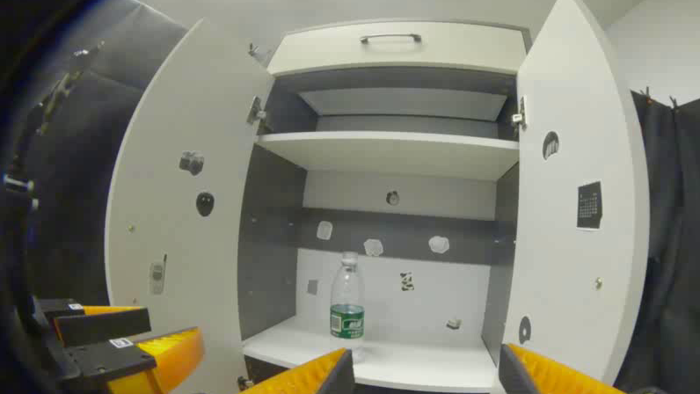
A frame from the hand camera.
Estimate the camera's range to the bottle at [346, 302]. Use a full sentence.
From the viewpoint of this photo, the bottle at [346, 302] is 45.4cm away.

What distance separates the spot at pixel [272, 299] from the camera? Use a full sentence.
Looking through the camera, the spot at pixel [272, 299] is about 59.1cm away.

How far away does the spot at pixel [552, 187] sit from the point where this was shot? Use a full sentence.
The camera sees the spot at pixel [552, 187] at a depth of 24.7cm.

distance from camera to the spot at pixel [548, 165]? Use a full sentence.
The spot at pixel [548, 165] sits 26.5cm from the camera.

